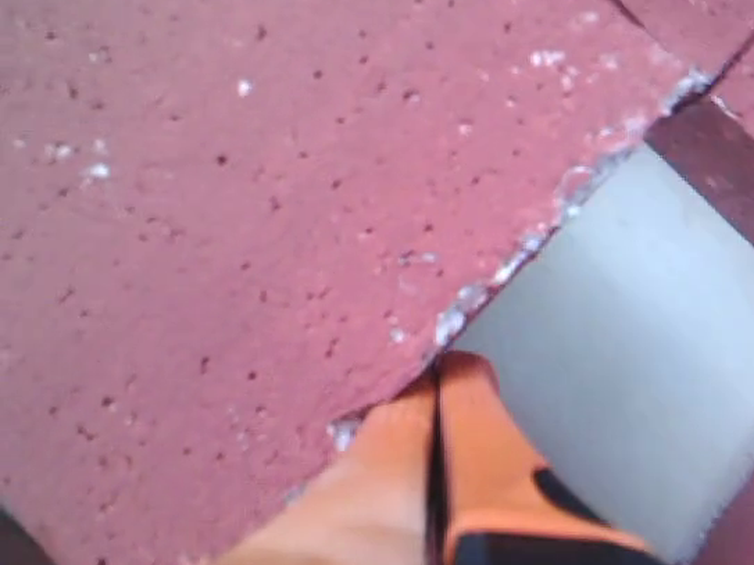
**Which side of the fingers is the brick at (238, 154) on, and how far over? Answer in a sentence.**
The off-center distance of the brick at (238, 154) from the gripper centerline is 31 mm to the left.

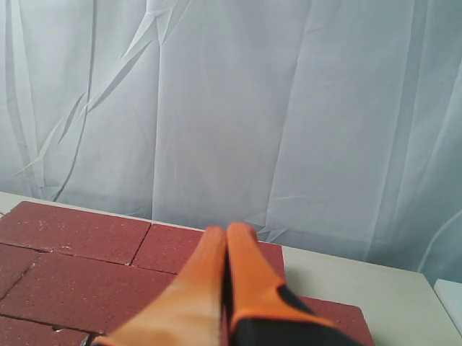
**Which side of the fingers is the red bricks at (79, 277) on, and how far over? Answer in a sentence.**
The off-center distance of the red bricks at (79, 277) from the gripper centerline is 204 mm to the left.

